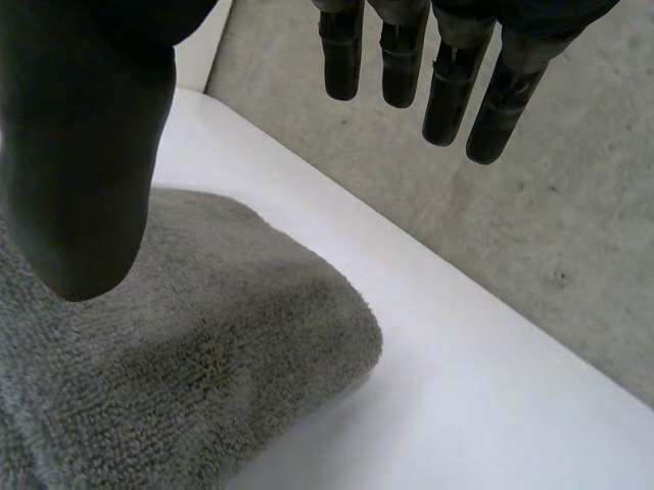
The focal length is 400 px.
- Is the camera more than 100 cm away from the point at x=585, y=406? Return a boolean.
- False
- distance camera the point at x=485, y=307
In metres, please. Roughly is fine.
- About 0.54 m.
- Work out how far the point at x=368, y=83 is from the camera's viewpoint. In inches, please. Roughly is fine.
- About 27 in.
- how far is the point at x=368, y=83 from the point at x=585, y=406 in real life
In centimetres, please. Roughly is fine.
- About 55 cm.
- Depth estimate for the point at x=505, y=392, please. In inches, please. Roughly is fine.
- About 16 in.
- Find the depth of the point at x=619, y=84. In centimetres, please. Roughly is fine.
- About 48 cm.
